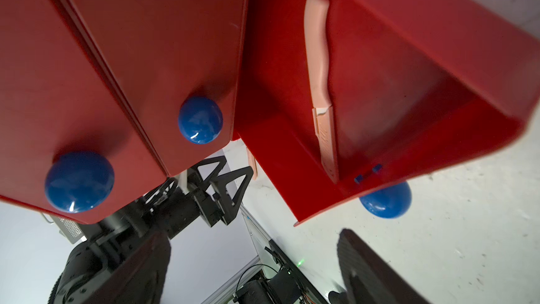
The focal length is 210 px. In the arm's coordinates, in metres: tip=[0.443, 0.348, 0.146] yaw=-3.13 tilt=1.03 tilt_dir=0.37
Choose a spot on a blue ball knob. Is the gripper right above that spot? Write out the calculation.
Blue ball knob: pixel (387, 203)
Where the gripper would land: (406, 128)
Gap right in the picture ≈ 0.022 m (as if seen from straight overhead; perspective puts the point's pixel left of the landing spot)
Gap up in the picture ≈ -0.020 m
Picture right, in the arm's axes = (cos(yaw), sin(yaw)) = (cos(-3.13), sin(-3.13)) = (-1.000, -0.012)
Picture up, in the arm's axes = (-sin(yaw), cos(yaw)) = (0.012, -1.000)
Move = gap right × picture right + gap up × picture up = 0.022 × (-1.000, -0.012) + (-0.020) × (0.012, -1.000) = (-0.022, 0.020) m
Target = tip + move = (0.443, 0.348) + (-0.022, 0.020) = (0.421, 0.368) m
Distance to move = √((-0.022)² + 0.020²) = 0.030 m
Lined up (within 0.02 m)? 0.030 ≥ 0.02, so no
